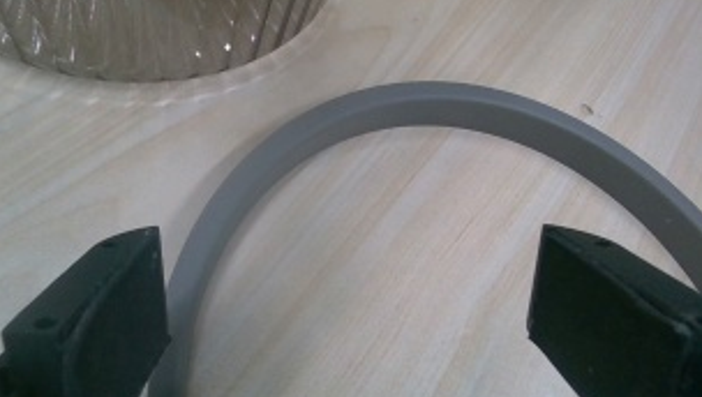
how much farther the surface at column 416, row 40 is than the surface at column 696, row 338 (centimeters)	15
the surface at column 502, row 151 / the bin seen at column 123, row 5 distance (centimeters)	14
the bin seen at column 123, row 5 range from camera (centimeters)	13
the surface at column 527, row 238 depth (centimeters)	19
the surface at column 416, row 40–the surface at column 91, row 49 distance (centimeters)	13
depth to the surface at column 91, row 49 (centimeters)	14
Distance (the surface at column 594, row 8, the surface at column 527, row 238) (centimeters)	15
